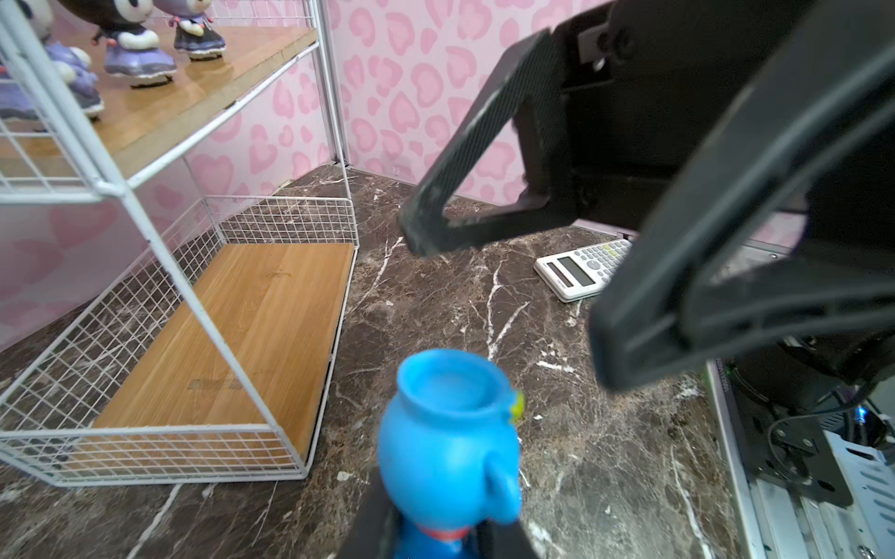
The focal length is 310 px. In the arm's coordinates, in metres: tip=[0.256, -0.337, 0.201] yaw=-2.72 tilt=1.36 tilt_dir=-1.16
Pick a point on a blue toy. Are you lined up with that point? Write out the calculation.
Blue toy: pixel (448, 436)
Where the gripper would land, going straight down: (438, 454)
Error right in the picture: about 0.001 m
Error up in the picture: about -0.016 m, after correcting for the viewing angle (in raw pixels, the point is above the landing spot)
Picture right, in the arm's axes = (cos(yaw), sin(yaw)) = (cos(-2.72), sin(-2.72)) = (-0.912, -0.409)
Picture up, in the arm's axes = (-sin(yaw), cos(yaw)) = (0.409, -0.912)
Move = error right * picture right + error up * picture up = 0.001 * (-0.912, -0.409) + (-0.016) * (0.409, -0.912) = (-0.007, 0.014) m
Goal = tip + move = (0.256, -0.337) + (-0.007, 0.014) = (0.249, -0.323) m
Length of the move = sqrt((-0.007)^2 + 0.014^2) = 0.016 m
Lined up (within 0.02 m)? 0.016 < 0.02, so yes
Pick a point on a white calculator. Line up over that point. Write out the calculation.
White calculator: pixel (581, 269)
Where the gripper would land, going straight down: (438, 454)
Error right in the picture: about 0.213 m
Error up in the picture: about 0.310 m
Picture right, in the arm's axes = (cos(yaw), sin(yaw)) = (cos(-2.72), sin(-2.72)) = (-0.912, -0.409)
Picture up, in the arm's axes = (-sin(yaw), cos(yaw)) = (0.409, -0.912)
Move = error right * picture right + error up * picture up = 0.213 * (-0.912, -0.409) + 0.310 * (0.409, -0.912) = (-0.067, -0.370) m
Goal = tip + move = (0.256, -0.337) + (-0.067, -0.370) = (0.189, -0.707) m
Length of the move = sqrt((-0.067)^2 + (-0.370)^2) = 0.376 m
Lined up to begin with (within 0.02 m)? 0.376 >= 0.02, so no
